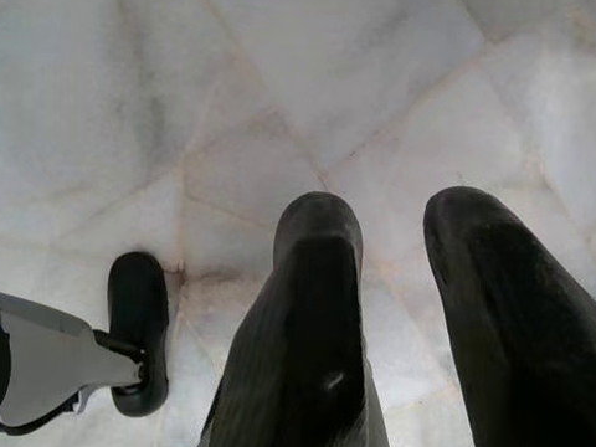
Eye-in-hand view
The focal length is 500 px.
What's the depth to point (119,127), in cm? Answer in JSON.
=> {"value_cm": 64.7}
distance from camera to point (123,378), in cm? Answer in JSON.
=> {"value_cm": 53.2}
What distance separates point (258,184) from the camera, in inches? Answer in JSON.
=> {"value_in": 25.2}
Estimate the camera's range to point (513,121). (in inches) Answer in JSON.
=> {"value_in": 25.2}
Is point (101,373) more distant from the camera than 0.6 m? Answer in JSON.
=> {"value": false}
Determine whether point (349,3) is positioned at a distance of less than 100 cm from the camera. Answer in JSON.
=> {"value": true}
